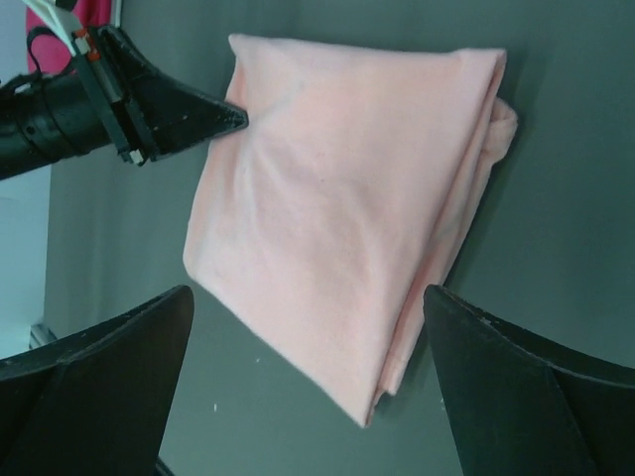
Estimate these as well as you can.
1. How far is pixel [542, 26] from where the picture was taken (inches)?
About 7.9 inches.
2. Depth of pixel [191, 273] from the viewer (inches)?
About 14.1 inches.
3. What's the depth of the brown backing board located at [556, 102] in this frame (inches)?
No brown backing board in view, so I can't say.
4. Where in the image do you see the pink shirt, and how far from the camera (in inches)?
[337, 228], 10.1 inches
